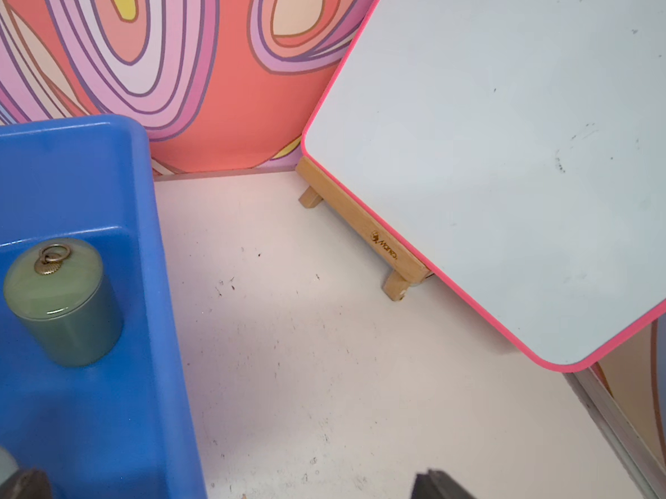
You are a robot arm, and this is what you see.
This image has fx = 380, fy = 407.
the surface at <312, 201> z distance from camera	51 centimetres.
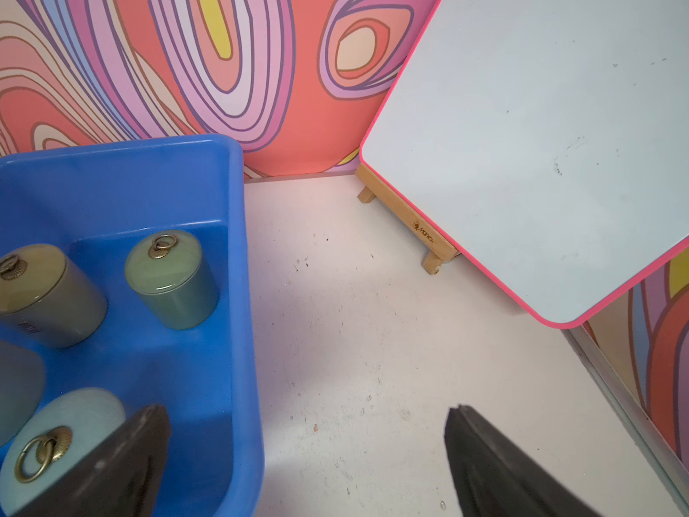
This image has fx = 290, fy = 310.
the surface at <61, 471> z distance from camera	17 centimetres.
